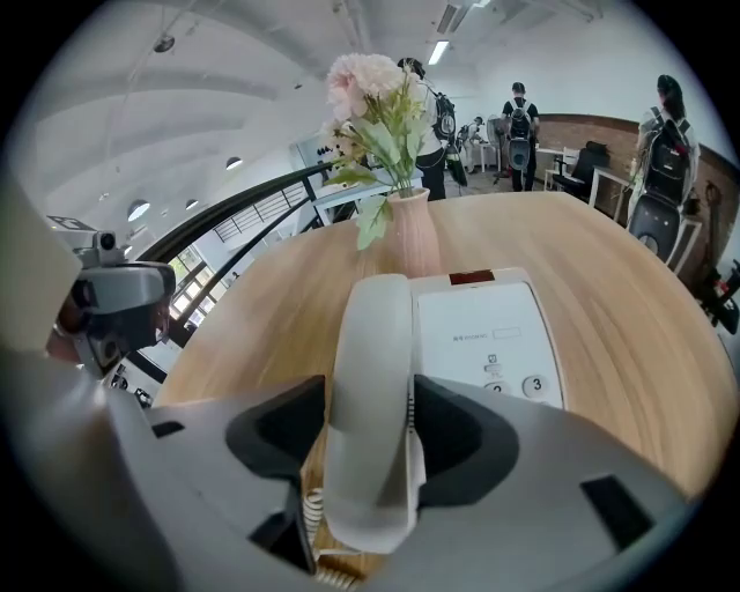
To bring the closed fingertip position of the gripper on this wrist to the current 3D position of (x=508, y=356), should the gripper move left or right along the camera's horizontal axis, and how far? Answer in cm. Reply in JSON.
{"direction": "right", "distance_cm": 10.2}

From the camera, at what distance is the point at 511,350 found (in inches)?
3.89

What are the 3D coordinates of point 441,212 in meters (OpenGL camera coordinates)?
(0.195, 0.219, -0.433)

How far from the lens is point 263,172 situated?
15.310 feet

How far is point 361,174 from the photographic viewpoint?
0.191 metres

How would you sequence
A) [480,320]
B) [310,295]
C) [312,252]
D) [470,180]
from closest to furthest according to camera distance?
[480,320], [310,295], [312,252], [470,180]

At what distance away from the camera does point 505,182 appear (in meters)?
2.630

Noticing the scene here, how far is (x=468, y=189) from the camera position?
9.021 feet

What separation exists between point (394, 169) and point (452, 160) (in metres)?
1.662

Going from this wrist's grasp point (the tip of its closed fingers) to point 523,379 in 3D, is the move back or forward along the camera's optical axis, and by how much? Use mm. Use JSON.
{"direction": "back", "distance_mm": 21}

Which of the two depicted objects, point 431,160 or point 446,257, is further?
point 431,160

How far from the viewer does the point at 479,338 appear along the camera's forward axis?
11.2 cm

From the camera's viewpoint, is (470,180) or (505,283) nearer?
(505,283)

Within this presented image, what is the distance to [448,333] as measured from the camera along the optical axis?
0.121m

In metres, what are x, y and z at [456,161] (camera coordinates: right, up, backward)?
(0.771, 1.169, -1.246)

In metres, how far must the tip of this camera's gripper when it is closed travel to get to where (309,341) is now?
0.155

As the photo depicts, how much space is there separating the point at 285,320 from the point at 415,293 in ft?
0.792

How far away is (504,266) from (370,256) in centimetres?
24.7

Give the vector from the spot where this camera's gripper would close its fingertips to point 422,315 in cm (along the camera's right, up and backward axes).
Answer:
(4.9, 3.5, -2.9)

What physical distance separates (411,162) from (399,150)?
0.060ft

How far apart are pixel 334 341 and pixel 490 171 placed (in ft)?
17.885

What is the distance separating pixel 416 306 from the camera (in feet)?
0.464

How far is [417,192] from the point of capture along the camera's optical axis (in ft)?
0.589

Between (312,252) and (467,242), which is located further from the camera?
(312,252)

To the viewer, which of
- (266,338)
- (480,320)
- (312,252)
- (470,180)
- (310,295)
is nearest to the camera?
(480,320)

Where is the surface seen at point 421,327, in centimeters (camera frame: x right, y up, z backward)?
(4.0, -2.7, -13.0)

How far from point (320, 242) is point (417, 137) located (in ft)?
1.378
